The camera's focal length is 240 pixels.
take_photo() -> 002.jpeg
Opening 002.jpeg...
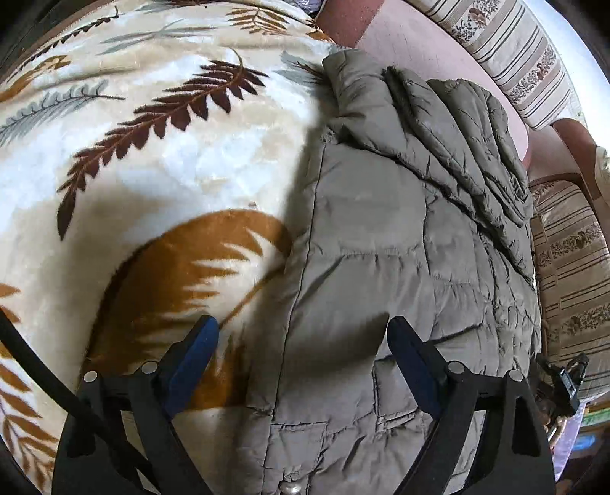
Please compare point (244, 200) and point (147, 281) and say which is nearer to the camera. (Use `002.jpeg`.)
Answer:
Point (147, 281).
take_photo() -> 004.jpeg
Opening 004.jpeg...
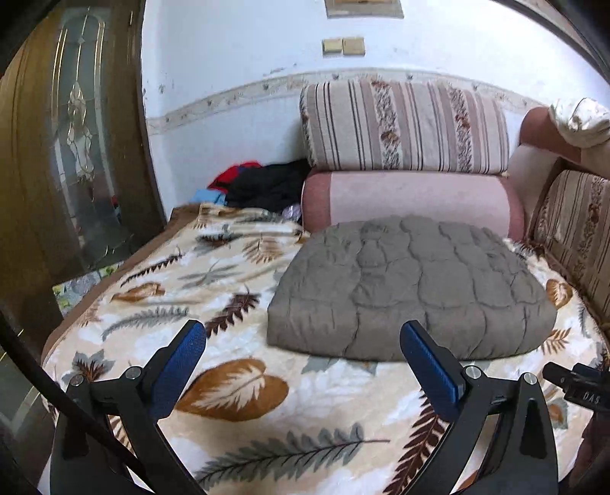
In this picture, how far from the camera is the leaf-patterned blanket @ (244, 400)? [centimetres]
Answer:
About 27.2 centimeters.
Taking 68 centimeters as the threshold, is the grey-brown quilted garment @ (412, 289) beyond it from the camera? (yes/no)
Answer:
No.
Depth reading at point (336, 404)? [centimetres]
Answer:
About 26.3 centimeters.
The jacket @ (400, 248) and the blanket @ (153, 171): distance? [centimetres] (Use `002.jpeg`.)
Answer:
About 16.5 centimeters.
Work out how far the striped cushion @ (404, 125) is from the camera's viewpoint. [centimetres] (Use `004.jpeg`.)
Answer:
About 61.2 centimeters.
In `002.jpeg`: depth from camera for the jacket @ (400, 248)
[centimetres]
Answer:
About 14.3 centimeters.
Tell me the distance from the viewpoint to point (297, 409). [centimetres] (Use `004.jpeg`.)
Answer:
About 26.1 centimeters.
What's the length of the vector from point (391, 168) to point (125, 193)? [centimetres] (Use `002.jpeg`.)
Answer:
About 18.8 centimeters.
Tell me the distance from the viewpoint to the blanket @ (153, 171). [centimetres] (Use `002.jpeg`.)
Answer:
About 11.7 centimeters.
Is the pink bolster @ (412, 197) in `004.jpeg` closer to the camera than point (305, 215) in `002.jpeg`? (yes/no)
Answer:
No.
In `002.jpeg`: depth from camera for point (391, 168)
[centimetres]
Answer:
About 16.8 centimeters.
